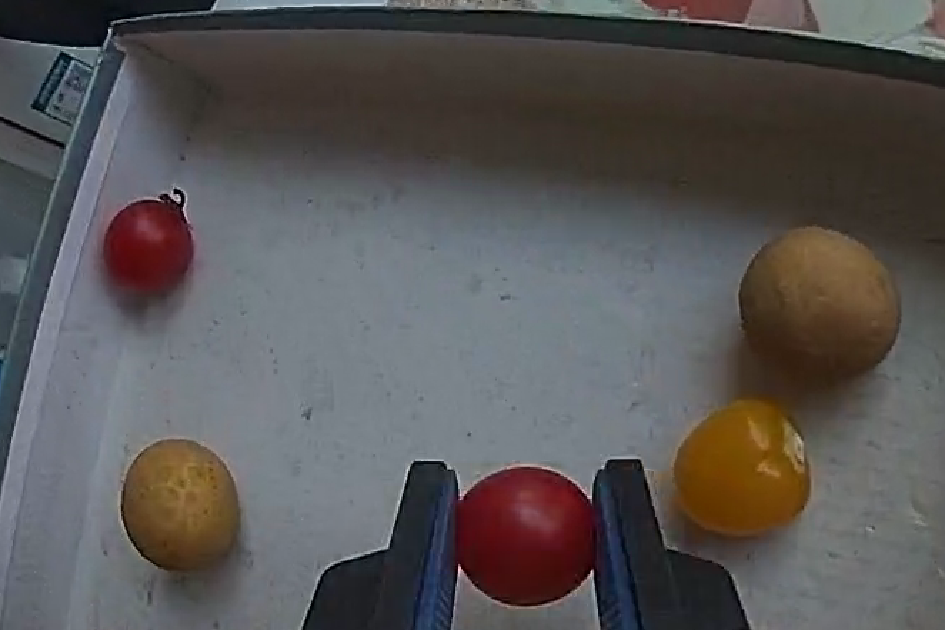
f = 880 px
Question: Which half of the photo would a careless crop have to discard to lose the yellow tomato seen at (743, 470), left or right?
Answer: right

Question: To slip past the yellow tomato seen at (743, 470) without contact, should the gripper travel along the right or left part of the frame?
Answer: left

